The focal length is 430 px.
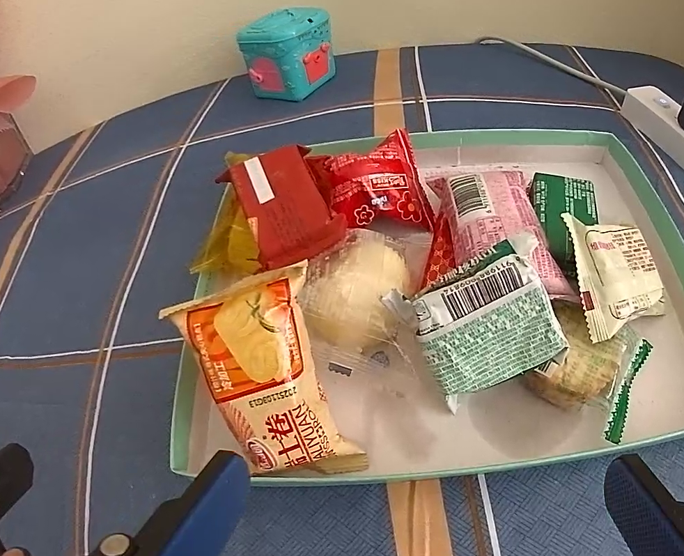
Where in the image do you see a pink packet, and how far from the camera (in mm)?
(490, 211), 210 mm

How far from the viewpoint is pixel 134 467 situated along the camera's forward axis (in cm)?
21.5

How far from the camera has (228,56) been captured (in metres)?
0.482

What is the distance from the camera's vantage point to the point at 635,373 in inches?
7.11

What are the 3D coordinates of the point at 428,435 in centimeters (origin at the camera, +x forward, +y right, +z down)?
(19.4, 4.1, 7.6)

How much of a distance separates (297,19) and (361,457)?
391 millimetres

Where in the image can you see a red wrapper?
[378,183]

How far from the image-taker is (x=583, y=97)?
35.3 cm

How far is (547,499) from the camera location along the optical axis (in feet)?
0.533

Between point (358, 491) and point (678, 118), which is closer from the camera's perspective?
point (358, 491)

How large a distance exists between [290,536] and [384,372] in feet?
0.317

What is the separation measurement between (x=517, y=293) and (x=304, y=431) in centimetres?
10.4

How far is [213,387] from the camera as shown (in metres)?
0.168

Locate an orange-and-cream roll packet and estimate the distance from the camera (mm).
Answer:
[267, 375], 166 mm

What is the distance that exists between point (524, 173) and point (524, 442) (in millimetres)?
201

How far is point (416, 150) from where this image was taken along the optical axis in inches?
12.05

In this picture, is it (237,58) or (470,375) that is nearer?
(470,375)

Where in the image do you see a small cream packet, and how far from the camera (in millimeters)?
[618, 270], 179 millimeters

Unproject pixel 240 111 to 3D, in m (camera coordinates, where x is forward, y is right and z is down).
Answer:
(0.430, -0.114, -0.179)

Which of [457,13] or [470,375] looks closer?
[470,375]

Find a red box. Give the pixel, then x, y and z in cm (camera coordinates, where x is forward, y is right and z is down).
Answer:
(281, 207), at (21.9, -3.2, -3.6)

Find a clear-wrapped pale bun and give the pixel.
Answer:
[357,291]

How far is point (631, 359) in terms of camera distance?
0.179 metres
